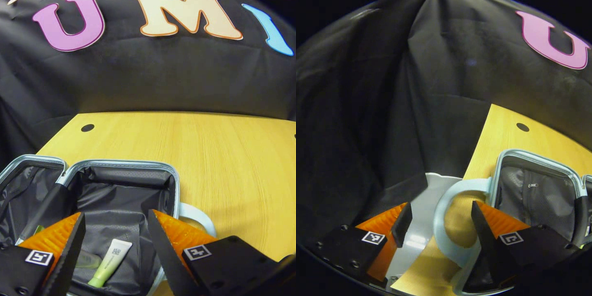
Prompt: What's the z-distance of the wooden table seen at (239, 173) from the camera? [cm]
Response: 33.9 cm

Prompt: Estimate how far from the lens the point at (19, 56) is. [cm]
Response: 35.7 cm

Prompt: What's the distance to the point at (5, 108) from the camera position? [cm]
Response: 48.6 cm

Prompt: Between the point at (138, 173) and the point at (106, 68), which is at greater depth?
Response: the point at (106, 68)

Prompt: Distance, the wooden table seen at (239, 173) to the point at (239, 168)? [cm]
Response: 1.6 cm

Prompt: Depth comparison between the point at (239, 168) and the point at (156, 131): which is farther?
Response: the point at (156, 131)

